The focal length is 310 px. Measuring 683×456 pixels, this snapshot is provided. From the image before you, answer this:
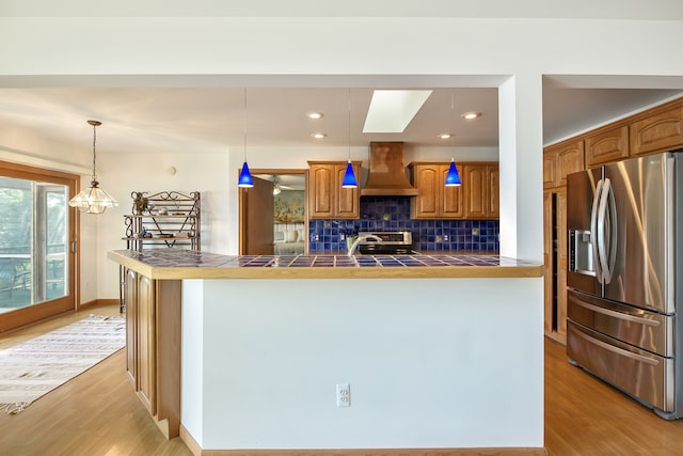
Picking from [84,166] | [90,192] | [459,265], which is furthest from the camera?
[84,166]

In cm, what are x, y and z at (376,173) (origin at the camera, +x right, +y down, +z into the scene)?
(45, -71, 411)

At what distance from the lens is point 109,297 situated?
491 centimetres

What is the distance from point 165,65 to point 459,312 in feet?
6.82

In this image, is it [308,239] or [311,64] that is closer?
[311,64]

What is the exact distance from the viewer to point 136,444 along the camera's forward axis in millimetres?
1799

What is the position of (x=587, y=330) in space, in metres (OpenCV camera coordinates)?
(2.07, 0.86, 2.64)

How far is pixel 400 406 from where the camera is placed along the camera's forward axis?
168cm

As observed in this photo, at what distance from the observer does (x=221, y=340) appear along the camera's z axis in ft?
5.50

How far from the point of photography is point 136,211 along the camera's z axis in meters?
4.61

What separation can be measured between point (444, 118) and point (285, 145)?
2.11 meters

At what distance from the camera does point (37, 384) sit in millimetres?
2459

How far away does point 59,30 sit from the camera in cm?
172

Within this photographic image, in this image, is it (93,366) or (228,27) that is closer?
(228,27)

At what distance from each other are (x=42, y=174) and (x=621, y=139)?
6.42m

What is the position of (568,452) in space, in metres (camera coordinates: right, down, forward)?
(1.27, 1.25, 1.76)

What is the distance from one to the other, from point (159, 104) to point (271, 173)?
1.73 metres

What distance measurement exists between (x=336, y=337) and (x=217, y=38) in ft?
5.75

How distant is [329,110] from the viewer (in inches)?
117

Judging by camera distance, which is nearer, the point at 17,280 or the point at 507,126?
the point at 507,126

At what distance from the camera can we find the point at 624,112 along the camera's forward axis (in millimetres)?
2809

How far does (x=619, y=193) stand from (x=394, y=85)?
1885mm

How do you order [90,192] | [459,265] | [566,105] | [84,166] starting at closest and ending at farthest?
[459,265] → [566,105] → [90,192] → [84,166]
